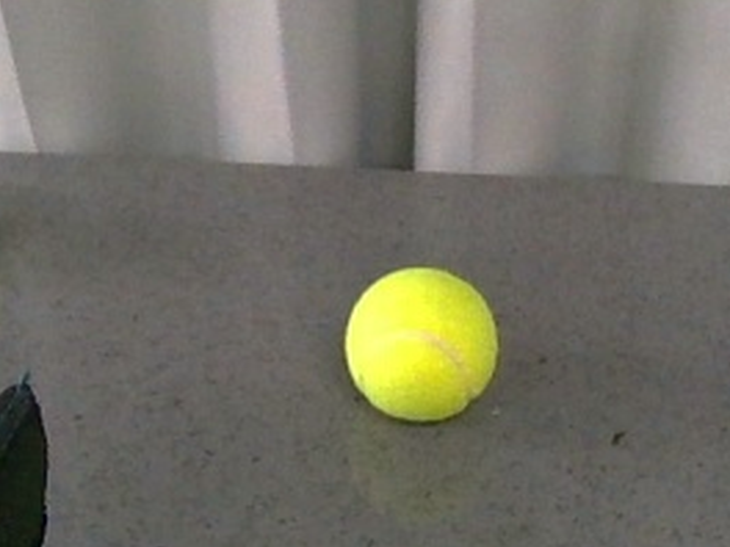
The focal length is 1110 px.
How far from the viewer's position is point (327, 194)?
2.222 feet

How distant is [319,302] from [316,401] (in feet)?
0.256

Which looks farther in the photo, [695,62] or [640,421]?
[695,62]

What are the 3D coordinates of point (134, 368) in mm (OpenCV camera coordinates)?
(-111, 45, 541)

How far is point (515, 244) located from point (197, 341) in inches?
7.47

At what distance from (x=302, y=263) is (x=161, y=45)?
0.603ft

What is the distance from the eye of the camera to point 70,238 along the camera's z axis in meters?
0.637

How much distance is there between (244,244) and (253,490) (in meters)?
0.191

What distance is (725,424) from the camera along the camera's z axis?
50.4 cm

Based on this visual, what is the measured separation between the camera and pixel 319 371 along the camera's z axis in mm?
536

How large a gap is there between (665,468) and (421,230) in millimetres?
218

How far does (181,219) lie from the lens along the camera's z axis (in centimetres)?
65.4

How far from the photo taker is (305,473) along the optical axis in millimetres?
481

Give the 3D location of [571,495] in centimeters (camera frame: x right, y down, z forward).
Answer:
(8.7, 9.3, 46.9)

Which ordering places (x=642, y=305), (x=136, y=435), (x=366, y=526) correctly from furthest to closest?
(x=642, y=305), (x=136, y=435), (x=366, y=526)

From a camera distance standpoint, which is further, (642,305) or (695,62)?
(695,62)

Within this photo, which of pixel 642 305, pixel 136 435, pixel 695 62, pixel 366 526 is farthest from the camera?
pixel 695 62

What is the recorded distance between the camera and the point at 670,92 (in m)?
0.665

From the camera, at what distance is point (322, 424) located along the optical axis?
50.7 centimetres

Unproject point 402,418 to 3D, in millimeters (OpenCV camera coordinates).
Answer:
(17, 64, 498)

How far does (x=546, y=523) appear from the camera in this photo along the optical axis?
1.498 ft

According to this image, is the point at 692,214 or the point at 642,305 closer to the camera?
the point at 642,305

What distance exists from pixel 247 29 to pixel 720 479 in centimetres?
36.4
